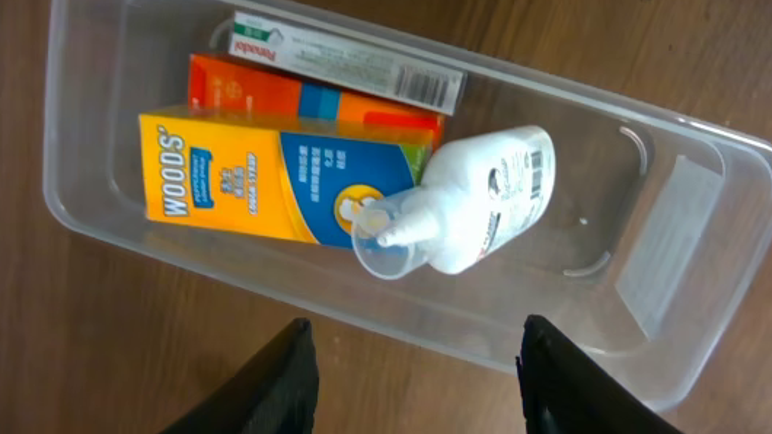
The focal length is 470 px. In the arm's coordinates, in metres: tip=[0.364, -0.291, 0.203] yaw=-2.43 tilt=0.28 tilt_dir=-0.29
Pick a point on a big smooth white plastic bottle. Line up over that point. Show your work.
Big smooth white plastic bottle: at (439, 225)
Spot straight below the gripper: (460, 198)
Gap right in the image ≈ -0.008 m
Gap up in the image ≈ -0.010 m
Image right, in the arm's axes = (cos(yaw), sin(yaw)) = (cos(-2.43), sin(-2.43)) = (-0.757, -0.653)
Image up, in the arm's axes = (-sin(yaw), cos(yaw)) = (0.653, -0.757)
Move = gap right × image right + gap up × image up = -0.008 × (-0.757, -0.653) + (-0.010) × (0.653, -0.757) = (0.000, 0.013) m
Target = tip + move = (0.364, -0.291) + (0.000, 0.013) = (0.364, -0.278) m
Distance to move = √(0.000² + 0.013²) = 0.013 m
Lined up to begin with (within 0.02 m)? 0.013 < 0.02, so yes
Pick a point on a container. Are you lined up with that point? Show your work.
Container: at (632, 265)
Spot straight below the gripper: (460, 198)
Gap right in the image ≈ 0.099 m
Gap up in the image ≈ -0.060 m
Image right, in the arm's axes = (cos(yaw), sin(yaw)) = (cos(-2.43), sin(-2.43)) = (-0.757, -0.653)
Image up, in the arm's axes = (-sin(yaw), cos(yaw)) = (0.653, -0.757)
Move = gap right × image right + gap up × image up = 0.099 × (-0.757, -0.653) + (-0.060) × (0.653, -0.757) = (-0.114, -0.019) m
Target = tip + move = (0.364, -0.291) + (-0.114, -0.019) = (0.250, -0.310) m
Distance to move = √((-0.114)² + (-0.019)²) = 0.116 m
Lined up (within 0.02 m)? 0.116 ≥ 0.02, so no
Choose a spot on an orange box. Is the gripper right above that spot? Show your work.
Orange box: at (232, 86)
Spot straight below the gripper: (460, 198)
Gap right in the image ≈ -0.130 m
Gap up in the image ≈ 0.044 m
Image right, in the arm's axes = (cos(yaw), sin(yaw)) = (cos(-2.43), sin(-2.43)) = (-0.757, -0.653)
Image up, in the arm's axes = (-sin(yaw), cos(yaw)) = (0.653, -0.757)
Move = gap right × image right + gap up × image up = -0.130 × (-0.757, -0.653) + 0.044 × (0.653, -0.757) = (0.127, 0.052) m
Target = tip + move = (0.364, -0.291) + (0.127, 0.052) = (0.491, -0.239) m
Distance to move = √(0.127² + 0.052²) = 0.137 m
Lined up (within 0.02 m)? 0.137 ≥ 0.02, so no
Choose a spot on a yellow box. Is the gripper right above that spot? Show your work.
Yellow box: at (267, 175)
Spot straight below the gripper: (460, 198)
Gap right in the image ≈ -0.094 m
Gap up in the image ≈ 0.002 m
Image right, in the arm's axes = (cos(yaw), sin(yaw)) = (cos(-2.43), sin(-2.43)) = (-0.757, -0.653)
Image up, in the arm's axes = (-sin(yaw), cos(yaw)) = (0.653, -0.757)
Move = gap right × image right + gap up × image up = -0.094 × (-0.757, -0.653) + 0.002 × (0.653, -0.757) = (0.072, 0.060) m
Target = tip + move = (0.364, -0.291) + (0.072, 0.060) = (0.436, -0.231) m
Distance to move = √(0.072² + 0.060²) = 0.094 m
Lined up (within 0.02 m)? 0.094 ≥ 0.02, so no
